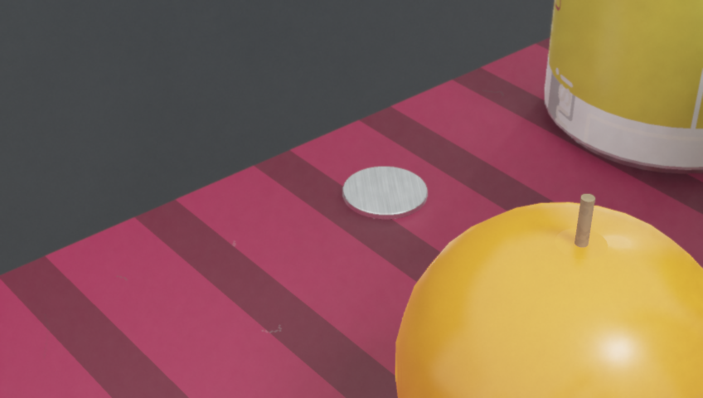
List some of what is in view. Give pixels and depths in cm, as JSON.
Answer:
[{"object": "coin", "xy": [385, 192], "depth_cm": 32.9}]

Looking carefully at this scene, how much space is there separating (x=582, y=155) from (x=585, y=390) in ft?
0.535

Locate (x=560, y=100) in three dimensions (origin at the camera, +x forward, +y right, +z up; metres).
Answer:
(0.351, 0.063, 0.030)

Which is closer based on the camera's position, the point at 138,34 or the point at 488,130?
the point at 488,130

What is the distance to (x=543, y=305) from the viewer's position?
202 mm

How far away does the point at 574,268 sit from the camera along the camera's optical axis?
0.206 meters

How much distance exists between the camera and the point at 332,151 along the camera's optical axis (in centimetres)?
35.1

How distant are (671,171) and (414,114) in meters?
0.082

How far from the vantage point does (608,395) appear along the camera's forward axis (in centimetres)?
19.6

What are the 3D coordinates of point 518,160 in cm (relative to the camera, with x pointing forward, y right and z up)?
(34.7, 5.0, 1.2)

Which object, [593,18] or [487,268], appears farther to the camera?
[593,18]

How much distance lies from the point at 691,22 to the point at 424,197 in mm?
86

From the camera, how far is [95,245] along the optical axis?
31.2 cm

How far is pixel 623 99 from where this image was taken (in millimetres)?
330

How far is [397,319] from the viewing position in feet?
0.943

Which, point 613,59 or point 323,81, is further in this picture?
point 323,81

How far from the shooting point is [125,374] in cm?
27.1
